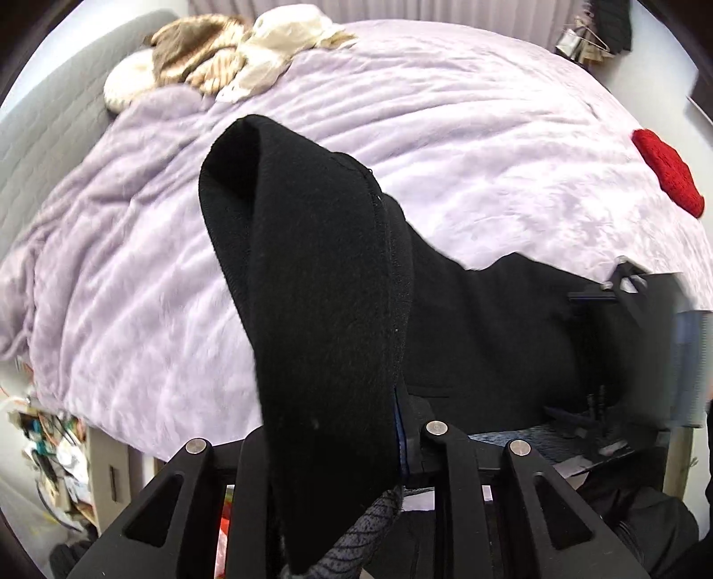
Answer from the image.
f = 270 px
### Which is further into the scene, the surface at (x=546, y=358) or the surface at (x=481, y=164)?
The surface at (x=481, y=164).

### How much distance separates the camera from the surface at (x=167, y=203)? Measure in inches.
~13.2 in.

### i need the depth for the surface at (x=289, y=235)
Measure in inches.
~2.7 in.

